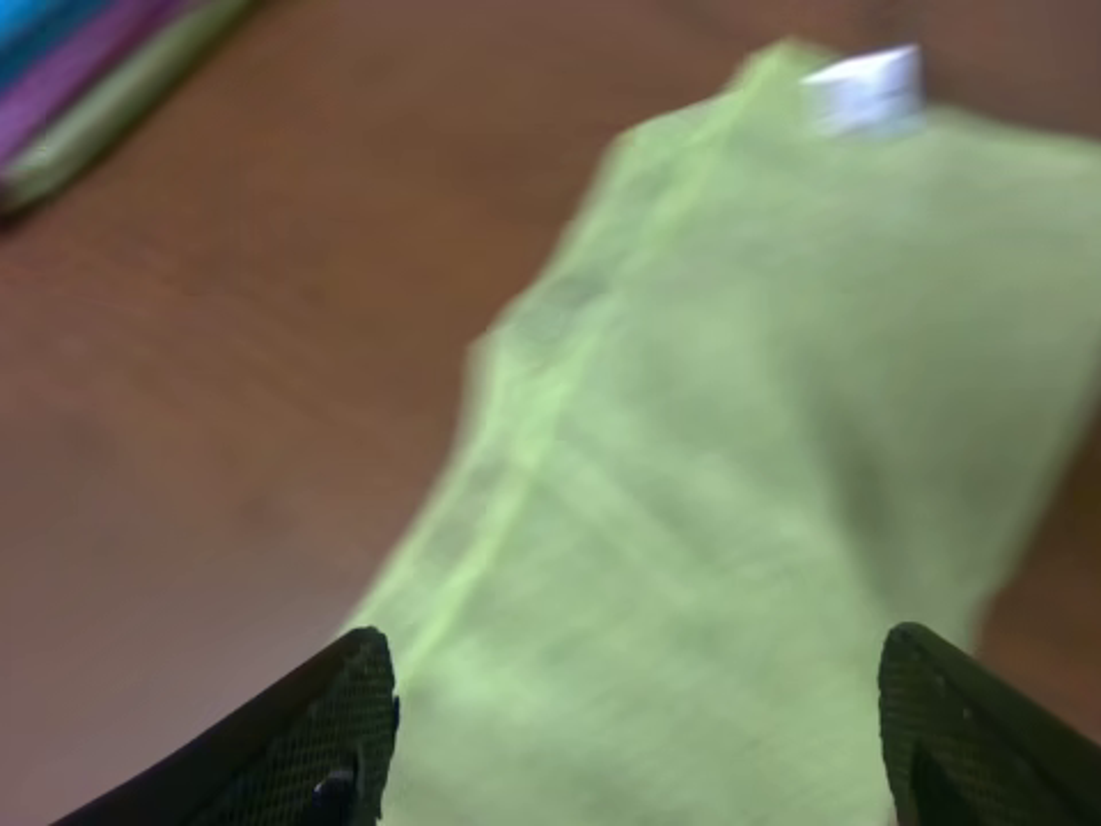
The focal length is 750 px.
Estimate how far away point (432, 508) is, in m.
0.238
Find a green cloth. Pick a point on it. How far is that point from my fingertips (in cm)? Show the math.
Where the fingertips would meet: at (624, 683), depth: about 9.5 cm
Green cloth: at (794, 370), depth: about 22.4 cm
Forward = object depth - fingertip depth = 22.4 - 9.5 = 12.9 cm
Right of the fingertips: about 5.1 cm
Down from the fingertips: about -4.7 cm
Straight-line distance = sqrt(forward^2 + right^2 + down^2) = sqrt(12.9^2 + 5.1^2 + (-4.7)^2) = 14.6 cm
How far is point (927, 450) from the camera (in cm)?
21.1
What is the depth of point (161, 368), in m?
0.272
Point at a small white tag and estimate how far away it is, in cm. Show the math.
Position in the image: (865, 90)
Edge pixels: (818, 110), (918, 85)
Apparent size = sqrt((918 - 818)^2 + (110 - 85)^2) = 103 px
True size: about 3.2 cm
Distance = focal length * true size / apparent size = 750 * 3.2 / 103 = 23.3 cm
